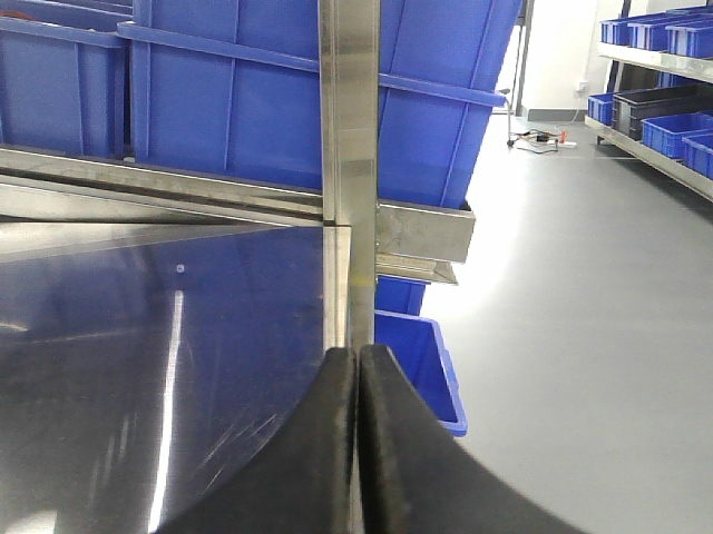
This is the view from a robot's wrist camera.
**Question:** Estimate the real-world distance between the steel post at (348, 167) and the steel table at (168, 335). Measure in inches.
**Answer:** Around 11.7 inches.

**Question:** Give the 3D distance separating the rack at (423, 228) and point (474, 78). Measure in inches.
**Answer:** The distance is about 7.8 inches.

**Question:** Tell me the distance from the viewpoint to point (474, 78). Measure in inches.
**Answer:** I'd estimate 27.3 inches.

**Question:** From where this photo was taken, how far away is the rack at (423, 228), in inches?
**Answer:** 28.6 inches from the camera.

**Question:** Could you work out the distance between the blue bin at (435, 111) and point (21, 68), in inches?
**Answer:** Best guess: 20.1 inches.

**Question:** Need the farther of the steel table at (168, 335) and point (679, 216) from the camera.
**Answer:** Point (679, 216) is deeper.

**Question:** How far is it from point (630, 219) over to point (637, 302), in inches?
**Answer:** Somewhere around 36.9 inches.

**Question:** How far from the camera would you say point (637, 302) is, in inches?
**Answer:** Depth: 85.3 inches.

